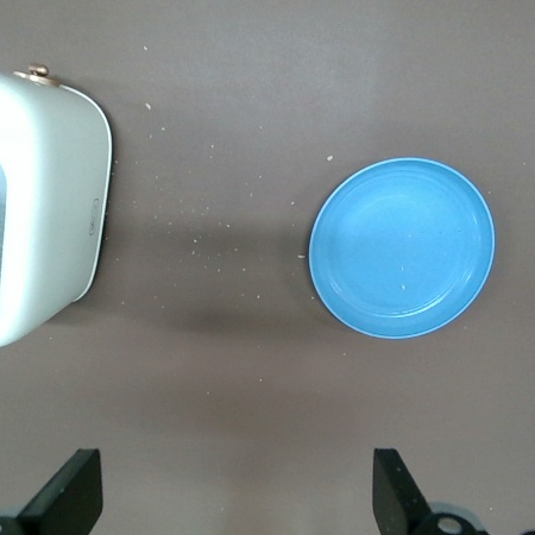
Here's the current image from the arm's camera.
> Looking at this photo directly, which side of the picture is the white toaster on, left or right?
left
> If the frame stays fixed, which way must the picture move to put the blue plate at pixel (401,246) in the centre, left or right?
left
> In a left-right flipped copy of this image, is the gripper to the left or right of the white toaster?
left
